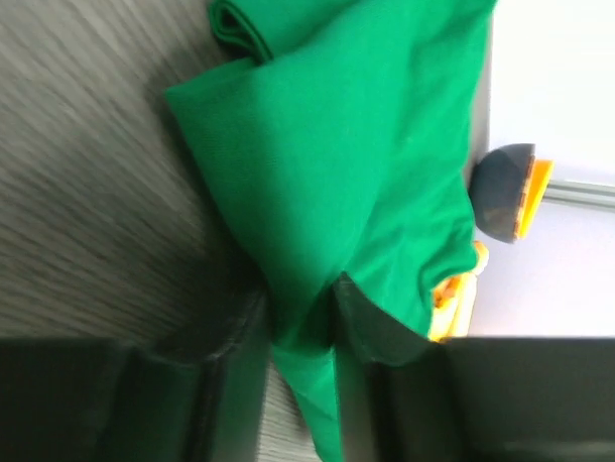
Q1. Estimate depth: the surface at (2, 325).
A1. Looks like 77 mm.

Q2. camera to the surface at (584, 70) distance pls
A2. Close to 501 mm.

Q3. How far is the surface at (65, 103) from where the picture was taken?
A3. 79 mm, roughly.

